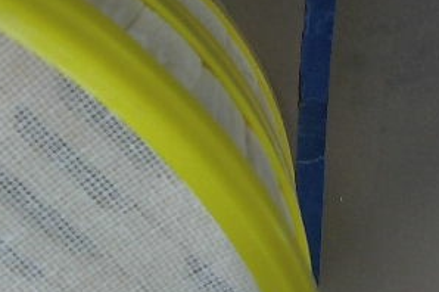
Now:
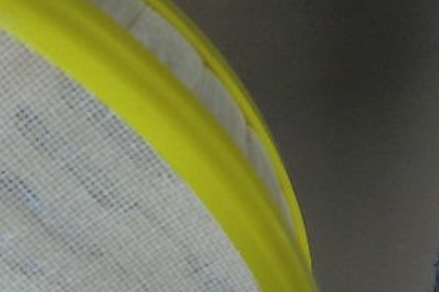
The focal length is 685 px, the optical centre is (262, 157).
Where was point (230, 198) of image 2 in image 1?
moved
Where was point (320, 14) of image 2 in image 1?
out of view
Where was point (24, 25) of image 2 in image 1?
moved
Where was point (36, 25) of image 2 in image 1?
moved
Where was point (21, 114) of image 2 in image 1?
moved
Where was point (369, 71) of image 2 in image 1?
out of view
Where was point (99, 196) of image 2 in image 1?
moved
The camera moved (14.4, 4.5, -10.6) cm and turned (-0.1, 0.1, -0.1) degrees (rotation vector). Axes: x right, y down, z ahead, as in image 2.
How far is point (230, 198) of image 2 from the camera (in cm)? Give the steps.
Same point in image 1: it moved, so can't triangulate
Depth ≈ 11.6 cm
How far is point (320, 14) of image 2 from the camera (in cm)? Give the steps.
Same point in image 1: out of view, so can't triangulate
Depth ≈ 34.4 cm
